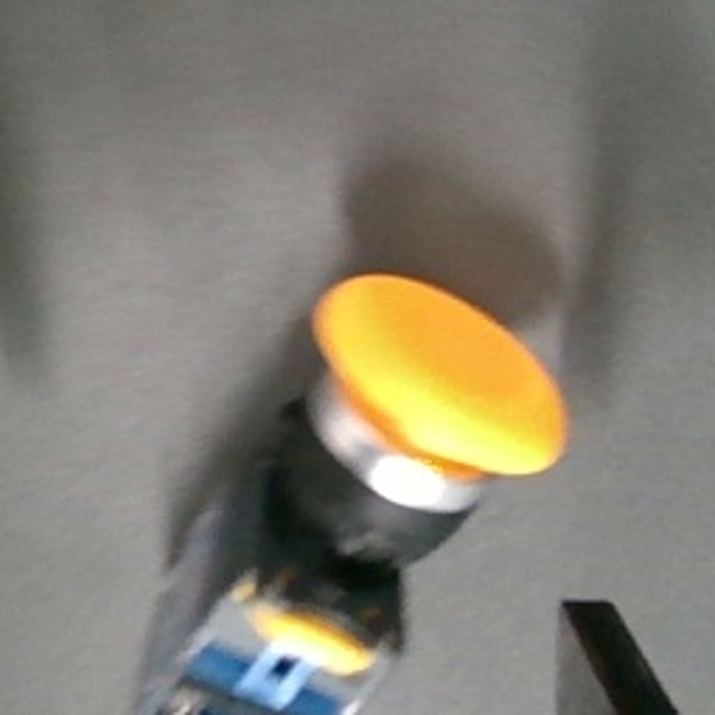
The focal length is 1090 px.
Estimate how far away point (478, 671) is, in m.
0.201
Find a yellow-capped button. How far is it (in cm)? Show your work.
Pixel: (430, 365)
Edge pixels: (345, 282), (533, 470)
Size in pixels = √((533 − 345)² + (470 − 282)²) = 266 px
Physical size ≈ 3.8 cm
Distance = focal length × physical size ÷ size in pixels = 1090 × 3.8 ÷ 266 = 15.6 cm
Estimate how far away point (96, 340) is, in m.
0.178
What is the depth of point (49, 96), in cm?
16.2
